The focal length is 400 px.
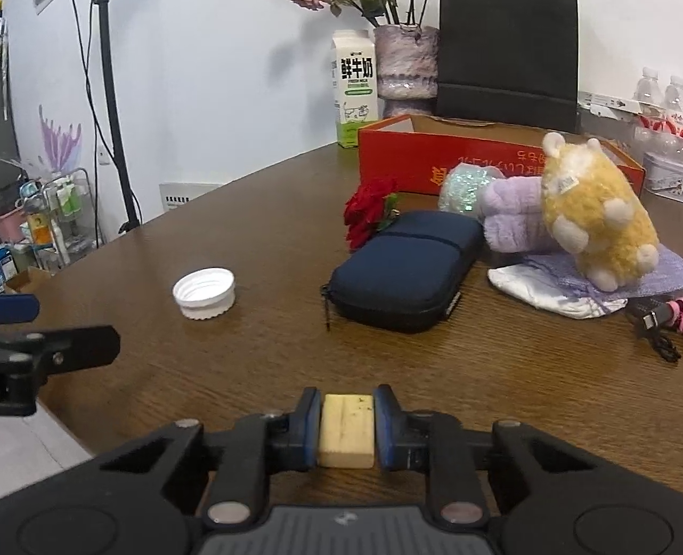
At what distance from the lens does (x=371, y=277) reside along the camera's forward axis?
0.225 meters

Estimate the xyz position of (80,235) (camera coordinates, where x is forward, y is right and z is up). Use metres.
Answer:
(1.597, -1.254, 0.222)

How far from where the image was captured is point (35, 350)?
112mm

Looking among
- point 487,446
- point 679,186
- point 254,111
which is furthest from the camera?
point 254,111

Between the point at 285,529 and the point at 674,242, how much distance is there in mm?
479

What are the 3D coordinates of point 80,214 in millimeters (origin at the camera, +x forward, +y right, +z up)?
(1399, -1104, 283)

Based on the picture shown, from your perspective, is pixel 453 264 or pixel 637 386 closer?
pixel 637 386

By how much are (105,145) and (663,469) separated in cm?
177.0

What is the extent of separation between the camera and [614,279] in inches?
7.81

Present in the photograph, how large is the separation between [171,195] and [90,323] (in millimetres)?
1147

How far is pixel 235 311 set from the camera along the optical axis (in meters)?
0.246

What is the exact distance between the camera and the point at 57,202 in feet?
4.283

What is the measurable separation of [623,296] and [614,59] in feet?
2.109

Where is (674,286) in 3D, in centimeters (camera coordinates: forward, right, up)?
(19.8, 22.5, -0.2)

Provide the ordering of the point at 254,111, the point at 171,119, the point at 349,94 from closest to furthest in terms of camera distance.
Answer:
the point at 349,94, the point at 254,111, the point at 171,119

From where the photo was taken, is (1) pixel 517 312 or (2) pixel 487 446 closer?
(2) pixel 487 446

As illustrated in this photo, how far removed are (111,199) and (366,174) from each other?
1.455 metres

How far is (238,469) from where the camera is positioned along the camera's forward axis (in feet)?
0.220

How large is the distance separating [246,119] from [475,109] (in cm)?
63.1

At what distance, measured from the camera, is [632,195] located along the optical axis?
0.546ft

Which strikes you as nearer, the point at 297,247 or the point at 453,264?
the point at 453,264

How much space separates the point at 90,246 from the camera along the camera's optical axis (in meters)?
1.567

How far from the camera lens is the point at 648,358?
17.8 cm
